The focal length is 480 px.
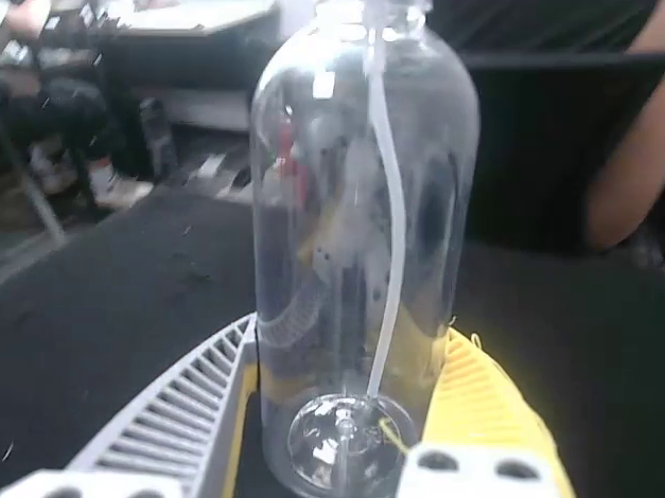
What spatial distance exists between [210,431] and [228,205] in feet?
1.587

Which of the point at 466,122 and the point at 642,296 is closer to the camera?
the point at 466,122

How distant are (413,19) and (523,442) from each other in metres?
0.078

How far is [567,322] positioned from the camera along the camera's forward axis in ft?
1.240

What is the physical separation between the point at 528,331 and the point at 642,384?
77mm

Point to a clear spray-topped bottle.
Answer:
(360, 209)

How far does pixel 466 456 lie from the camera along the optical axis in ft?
0.255

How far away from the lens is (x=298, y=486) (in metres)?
0.114

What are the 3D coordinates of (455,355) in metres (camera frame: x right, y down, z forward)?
(0.028, 0.024, 0.110)

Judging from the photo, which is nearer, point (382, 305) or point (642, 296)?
point (382, 305)

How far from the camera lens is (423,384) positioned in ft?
0.342

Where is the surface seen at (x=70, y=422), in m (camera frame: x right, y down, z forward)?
(-0.172, 0.114, 0.316)

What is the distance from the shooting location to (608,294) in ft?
1.324

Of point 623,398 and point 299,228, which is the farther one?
point 623,398

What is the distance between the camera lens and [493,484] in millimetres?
73

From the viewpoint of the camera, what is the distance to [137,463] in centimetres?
8.1

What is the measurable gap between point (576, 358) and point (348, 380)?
30.1 cm

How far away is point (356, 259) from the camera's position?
94 mm
